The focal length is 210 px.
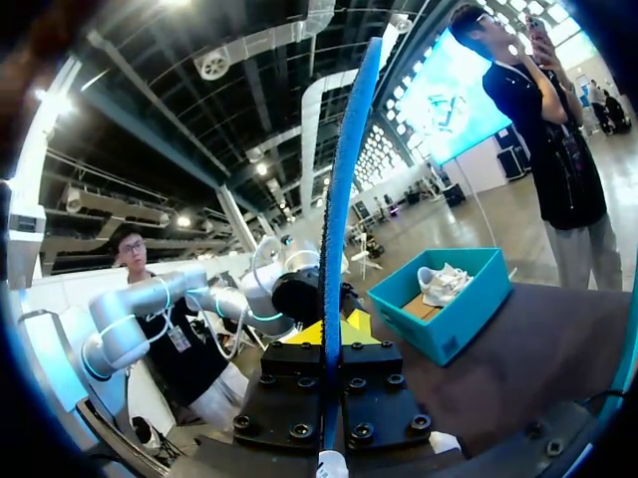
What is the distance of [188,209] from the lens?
19.999ft

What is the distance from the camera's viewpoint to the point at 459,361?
35.6 centimetres

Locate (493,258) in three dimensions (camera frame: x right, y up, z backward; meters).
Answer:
(0.394, -0.033, -0.404)

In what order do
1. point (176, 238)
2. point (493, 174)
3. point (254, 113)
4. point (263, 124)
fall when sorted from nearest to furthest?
point (493, 174) < point (254, 113) < point (263, 124) < point (176, 238)

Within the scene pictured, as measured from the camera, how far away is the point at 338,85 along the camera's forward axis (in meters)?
4.588

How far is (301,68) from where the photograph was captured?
153.37 inches

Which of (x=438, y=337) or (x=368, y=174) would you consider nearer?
(x=438, y=337)

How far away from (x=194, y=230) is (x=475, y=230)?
8475mm

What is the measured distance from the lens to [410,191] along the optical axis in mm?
6768

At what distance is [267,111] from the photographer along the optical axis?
485.5 centimetres

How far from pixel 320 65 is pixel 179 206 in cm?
632.3

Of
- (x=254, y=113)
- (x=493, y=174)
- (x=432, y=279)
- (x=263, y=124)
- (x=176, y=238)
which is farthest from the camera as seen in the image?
(x=176, y=238)

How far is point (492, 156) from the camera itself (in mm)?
3907

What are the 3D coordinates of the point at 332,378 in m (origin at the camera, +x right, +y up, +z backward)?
(0.000, -0.061, -0.082)

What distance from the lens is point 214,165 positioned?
18.568 feet

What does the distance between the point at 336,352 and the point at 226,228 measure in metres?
8.415

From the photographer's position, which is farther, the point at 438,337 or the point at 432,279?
the point at 432,279

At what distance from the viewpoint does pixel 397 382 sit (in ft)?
0.208

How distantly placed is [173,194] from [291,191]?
14.378 ft

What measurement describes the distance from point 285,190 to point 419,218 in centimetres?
489.3

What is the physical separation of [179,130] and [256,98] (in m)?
2.189

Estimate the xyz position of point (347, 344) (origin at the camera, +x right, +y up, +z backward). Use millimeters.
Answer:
(7, -45, -88)
